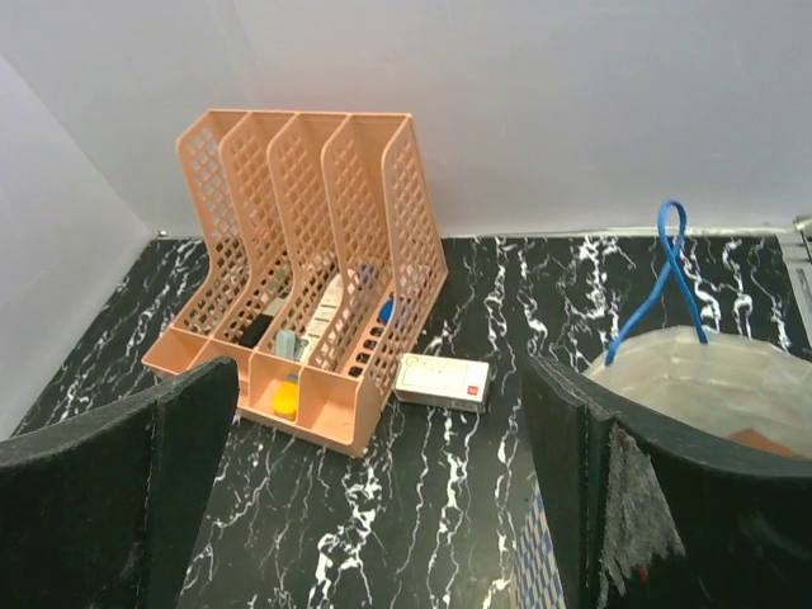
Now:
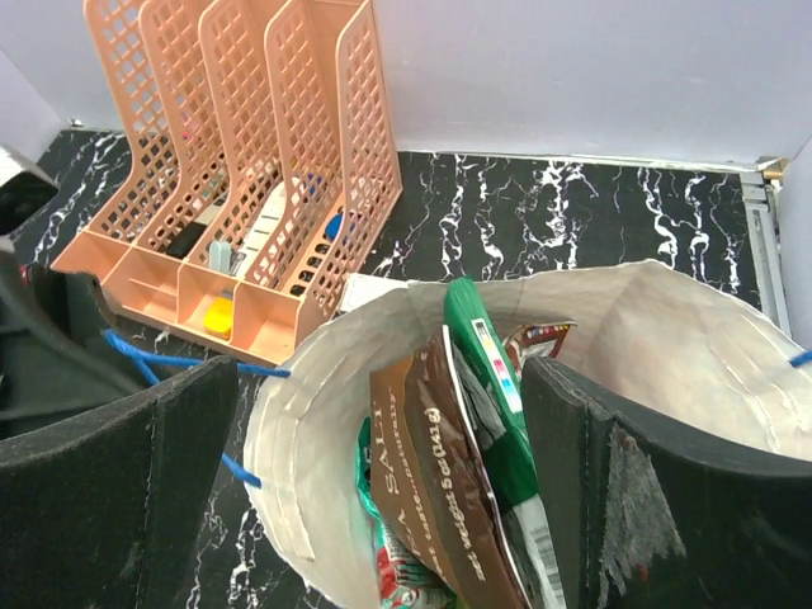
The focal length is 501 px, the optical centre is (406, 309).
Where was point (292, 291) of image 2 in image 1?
[350, 372]
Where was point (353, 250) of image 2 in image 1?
[405, 332]
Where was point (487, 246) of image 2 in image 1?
[531, 321]
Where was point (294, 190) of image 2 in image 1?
[350, 281]
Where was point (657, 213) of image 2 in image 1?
[696, 279]
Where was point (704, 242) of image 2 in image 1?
[748, 304]
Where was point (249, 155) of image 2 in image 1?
[309, 252]
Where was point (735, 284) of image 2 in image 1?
[785, 344]
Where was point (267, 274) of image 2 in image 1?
[327, 358]
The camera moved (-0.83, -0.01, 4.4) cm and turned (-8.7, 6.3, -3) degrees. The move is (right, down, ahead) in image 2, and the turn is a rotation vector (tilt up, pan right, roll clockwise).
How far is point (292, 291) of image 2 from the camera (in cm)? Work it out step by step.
Match in image 1: (350, 372)
Lens distortion: small
With the camera's turn undone = (350, 372) rotated by (8.7, -6.3, 3) degrees = (293, 292)
Parallax in x = 293 − 292 = 1 px, too small to triangulate
Depth by eye ≈ 64.8 cm
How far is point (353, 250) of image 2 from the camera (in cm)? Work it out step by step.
Match in image 1: (405, 332)
Lens distortion: small
With the camera's turn undone = (405, 332) rotated by (8.7, -6.3, 3) degrees = (350, 254)
Parallax in y = 254 − 250 = 4 px, too small to triangulate
Depth by eye ≈ 62.5 cm
